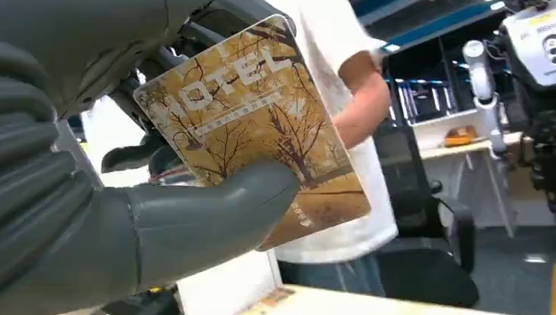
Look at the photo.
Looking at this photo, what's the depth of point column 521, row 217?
2368 millimeters
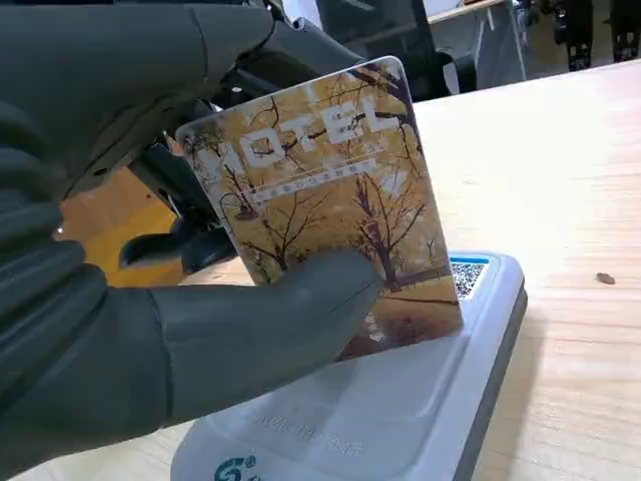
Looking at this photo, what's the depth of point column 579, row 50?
1752 millimeters
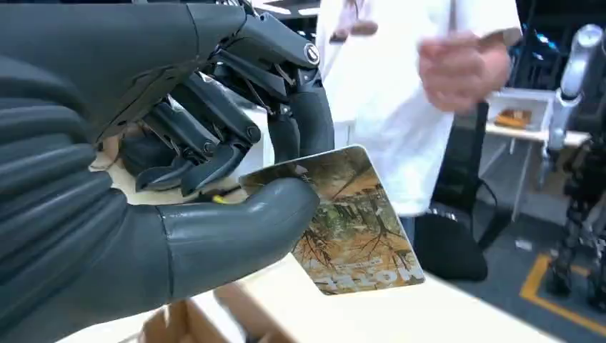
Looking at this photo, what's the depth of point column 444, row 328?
435 millimeters
